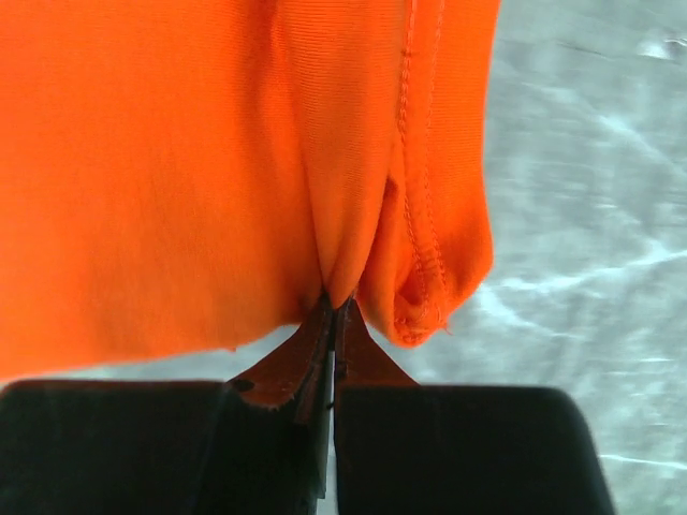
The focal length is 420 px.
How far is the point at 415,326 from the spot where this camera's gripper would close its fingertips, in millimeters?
30

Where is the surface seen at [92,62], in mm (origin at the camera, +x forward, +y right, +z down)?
(113, -70, -52)

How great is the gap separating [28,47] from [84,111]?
18mm

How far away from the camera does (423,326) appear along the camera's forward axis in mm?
154

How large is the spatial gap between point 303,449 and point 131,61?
0.11 metres

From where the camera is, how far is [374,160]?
0.12m

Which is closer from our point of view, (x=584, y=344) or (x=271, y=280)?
(x=271, y=280)

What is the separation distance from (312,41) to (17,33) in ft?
0.25

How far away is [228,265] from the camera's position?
14.2cm

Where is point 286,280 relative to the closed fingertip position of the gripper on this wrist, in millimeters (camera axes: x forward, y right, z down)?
(1, -18, -10)

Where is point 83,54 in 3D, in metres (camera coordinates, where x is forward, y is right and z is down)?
(0.112, -0.072, -0.054)

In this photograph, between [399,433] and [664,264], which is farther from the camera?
[664,264]

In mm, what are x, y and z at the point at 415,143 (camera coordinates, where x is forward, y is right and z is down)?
(129, 20, -34)

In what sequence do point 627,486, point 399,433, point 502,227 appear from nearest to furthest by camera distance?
1. point 399,433
2. point 502,227
3. point 627,486

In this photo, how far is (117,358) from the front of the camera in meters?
0.15

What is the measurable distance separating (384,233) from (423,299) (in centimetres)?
3.0

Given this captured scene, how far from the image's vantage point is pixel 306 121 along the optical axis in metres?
0.12

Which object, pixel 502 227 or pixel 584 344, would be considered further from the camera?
pixel 584 344

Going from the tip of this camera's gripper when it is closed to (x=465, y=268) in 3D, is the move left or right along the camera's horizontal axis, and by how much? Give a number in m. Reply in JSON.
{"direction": "right", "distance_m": 0.046}

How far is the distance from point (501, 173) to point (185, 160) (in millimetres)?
108

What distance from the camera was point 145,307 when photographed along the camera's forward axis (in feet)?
0.46

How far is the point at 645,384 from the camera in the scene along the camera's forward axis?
22.7cm

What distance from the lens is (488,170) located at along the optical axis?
151mm

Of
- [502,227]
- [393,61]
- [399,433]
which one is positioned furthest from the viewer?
[502,227]

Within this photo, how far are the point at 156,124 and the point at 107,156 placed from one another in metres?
0.02

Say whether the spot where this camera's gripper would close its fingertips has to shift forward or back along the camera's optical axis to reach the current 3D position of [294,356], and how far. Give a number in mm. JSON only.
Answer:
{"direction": "back", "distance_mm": 57}

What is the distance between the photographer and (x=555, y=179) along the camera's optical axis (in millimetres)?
157
